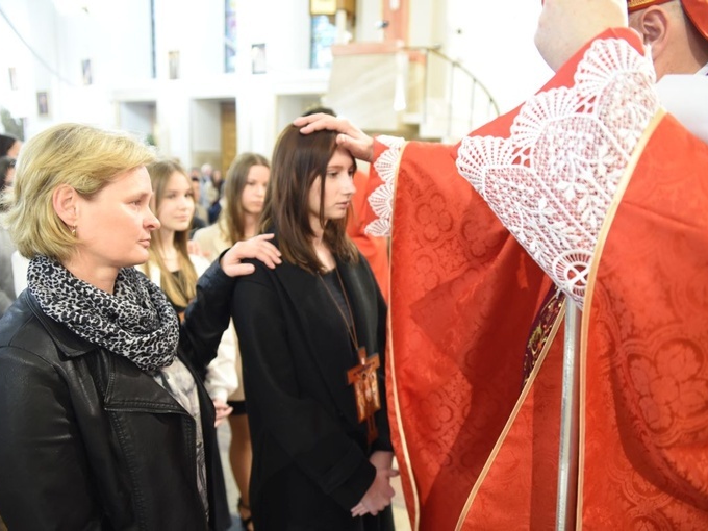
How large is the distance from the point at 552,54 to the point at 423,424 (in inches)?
33.1

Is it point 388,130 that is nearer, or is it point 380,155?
point 380,155

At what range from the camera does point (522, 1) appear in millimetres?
7373

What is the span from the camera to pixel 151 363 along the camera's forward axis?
3.69ft

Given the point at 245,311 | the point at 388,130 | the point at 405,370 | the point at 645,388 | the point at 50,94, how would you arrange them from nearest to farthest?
the point at 645,388 → the point at 405,370 → the point at 245,311 → the point at 50,94 → the point at 388,130

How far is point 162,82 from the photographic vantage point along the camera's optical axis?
28.5 ft

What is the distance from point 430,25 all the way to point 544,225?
8.97 meters

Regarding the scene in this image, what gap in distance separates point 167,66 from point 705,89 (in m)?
8.99

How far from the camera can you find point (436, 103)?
797 centimetres

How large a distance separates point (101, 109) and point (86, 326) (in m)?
4.45

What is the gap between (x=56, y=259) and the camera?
108cm

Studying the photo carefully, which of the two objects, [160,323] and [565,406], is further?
[160,323]

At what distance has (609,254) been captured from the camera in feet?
2.13

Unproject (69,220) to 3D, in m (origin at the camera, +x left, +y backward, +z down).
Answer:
(0.62, -1.06, -0.10)

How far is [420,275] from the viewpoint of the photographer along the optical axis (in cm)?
118

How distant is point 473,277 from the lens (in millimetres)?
1131

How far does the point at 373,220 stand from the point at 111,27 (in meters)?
4.80

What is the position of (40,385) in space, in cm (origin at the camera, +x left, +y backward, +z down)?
(60, -93, 23)

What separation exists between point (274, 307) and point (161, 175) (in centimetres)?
122

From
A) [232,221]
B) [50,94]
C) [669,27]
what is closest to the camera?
[669,27]

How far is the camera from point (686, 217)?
0.64 m

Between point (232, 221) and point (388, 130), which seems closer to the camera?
point (232, 221)

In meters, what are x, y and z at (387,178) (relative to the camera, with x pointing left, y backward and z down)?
(-0.08, -1.18, -0.21)
